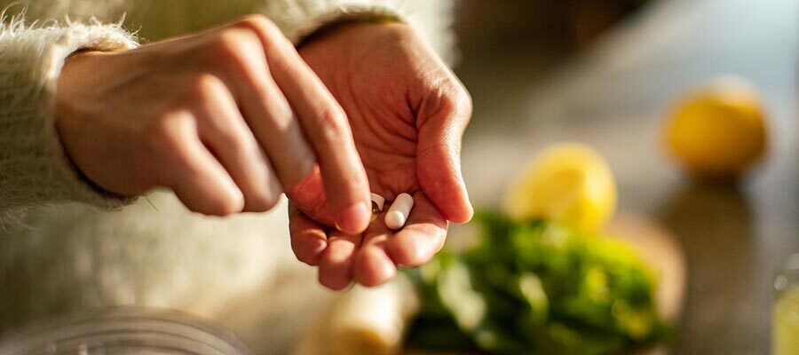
### open gripper how much for the blurred lemon at (565, 188) (m)? Leave out the unit.
0.070

